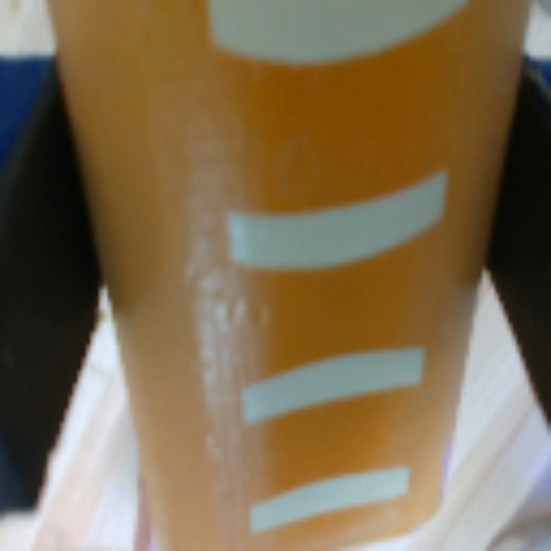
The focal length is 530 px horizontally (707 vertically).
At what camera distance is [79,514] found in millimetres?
470

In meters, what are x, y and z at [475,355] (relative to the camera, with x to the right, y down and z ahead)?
(0.172, 0.052, 0.463)

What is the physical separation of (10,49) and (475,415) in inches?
16.90

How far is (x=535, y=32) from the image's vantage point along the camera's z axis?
383mm

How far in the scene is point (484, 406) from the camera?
0.480 metres

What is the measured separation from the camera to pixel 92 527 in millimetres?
476

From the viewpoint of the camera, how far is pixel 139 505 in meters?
0.464

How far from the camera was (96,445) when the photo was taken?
45.0 cm

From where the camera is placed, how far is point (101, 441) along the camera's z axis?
17.67 inches

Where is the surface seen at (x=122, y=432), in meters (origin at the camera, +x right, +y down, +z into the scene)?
(-0.129, 0.100, 0.448)

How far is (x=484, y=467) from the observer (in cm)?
50.3

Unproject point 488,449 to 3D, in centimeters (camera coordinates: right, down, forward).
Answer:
(19.6, 12.2, 49.7)

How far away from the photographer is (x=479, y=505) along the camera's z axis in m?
0.518
